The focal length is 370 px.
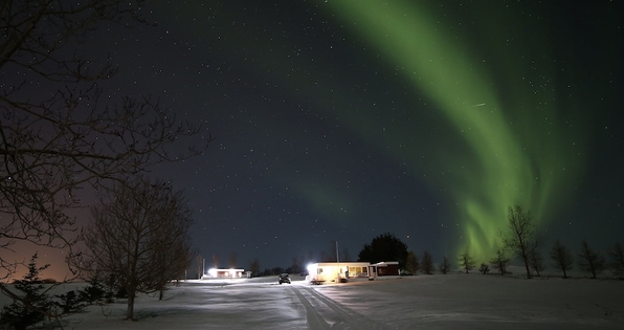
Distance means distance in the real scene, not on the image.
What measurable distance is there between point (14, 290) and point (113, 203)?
24578 mm

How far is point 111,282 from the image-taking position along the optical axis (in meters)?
19.0

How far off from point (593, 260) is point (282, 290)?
4788 cm

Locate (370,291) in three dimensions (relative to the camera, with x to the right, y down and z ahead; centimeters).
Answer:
(566, 1210, 3533)

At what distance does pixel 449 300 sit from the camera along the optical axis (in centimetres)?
2537

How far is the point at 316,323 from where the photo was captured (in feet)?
49.2

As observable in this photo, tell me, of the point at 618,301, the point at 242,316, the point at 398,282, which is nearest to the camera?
the point at 242,316

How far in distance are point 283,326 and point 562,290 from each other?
29.3 metres

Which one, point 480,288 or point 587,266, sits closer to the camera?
point 480,288

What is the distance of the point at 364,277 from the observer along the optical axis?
72965mm

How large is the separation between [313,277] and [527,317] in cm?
5539

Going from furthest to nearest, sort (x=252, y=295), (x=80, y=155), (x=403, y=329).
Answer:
(x=252, y=295) → (x=403, y=329) → (x=80, y=155)

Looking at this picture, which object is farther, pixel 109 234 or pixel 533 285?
pixel 533 285

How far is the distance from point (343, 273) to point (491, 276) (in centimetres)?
2581

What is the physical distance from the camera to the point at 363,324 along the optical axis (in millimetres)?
14302

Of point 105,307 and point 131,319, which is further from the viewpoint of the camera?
point 105,307

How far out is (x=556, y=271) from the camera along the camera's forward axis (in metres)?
65.8

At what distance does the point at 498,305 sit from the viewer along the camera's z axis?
20836mm

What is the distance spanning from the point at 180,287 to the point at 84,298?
3237 centimetres

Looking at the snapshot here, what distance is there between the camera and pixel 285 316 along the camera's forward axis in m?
17.4

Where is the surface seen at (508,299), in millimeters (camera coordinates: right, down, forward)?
(13805, 9367, 25268)

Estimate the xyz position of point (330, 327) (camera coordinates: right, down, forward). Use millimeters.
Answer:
(718, 6013, 13822)

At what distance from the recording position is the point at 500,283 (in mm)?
41555
